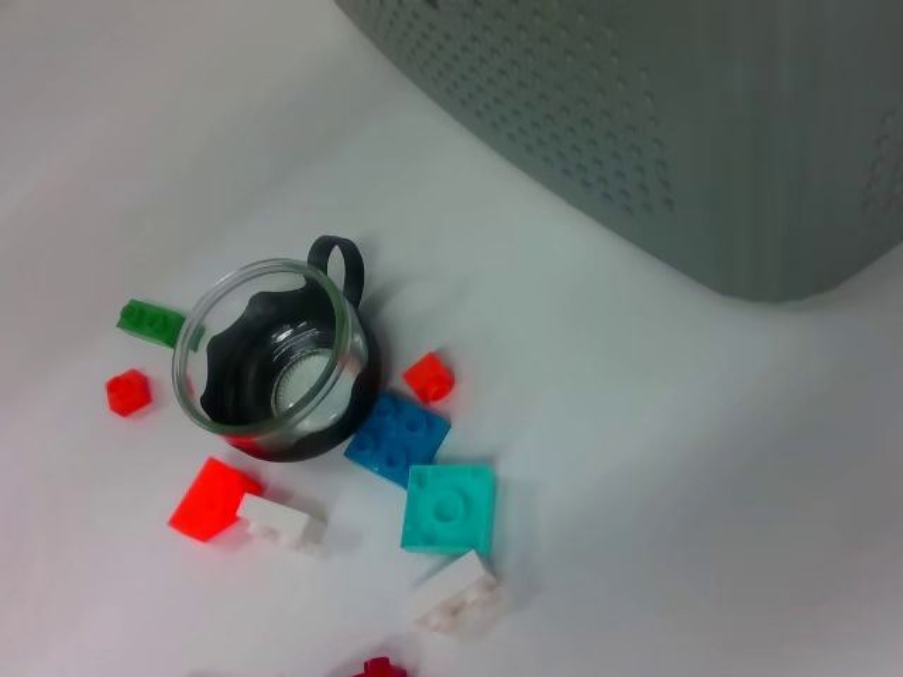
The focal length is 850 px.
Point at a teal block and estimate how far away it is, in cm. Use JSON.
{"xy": [449, 509], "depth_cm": 31.4}
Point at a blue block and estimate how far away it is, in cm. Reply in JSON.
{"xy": [397, 436], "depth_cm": 33.5}
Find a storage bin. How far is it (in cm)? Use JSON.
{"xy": [677, 127], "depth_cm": 23.6}
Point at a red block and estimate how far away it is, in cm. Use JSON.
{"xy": [213, 497], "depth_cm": 34.6}
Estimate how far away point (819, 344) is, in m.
0.306
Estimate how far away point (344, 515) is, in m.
0.338
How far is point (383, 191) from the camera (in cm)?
40.4
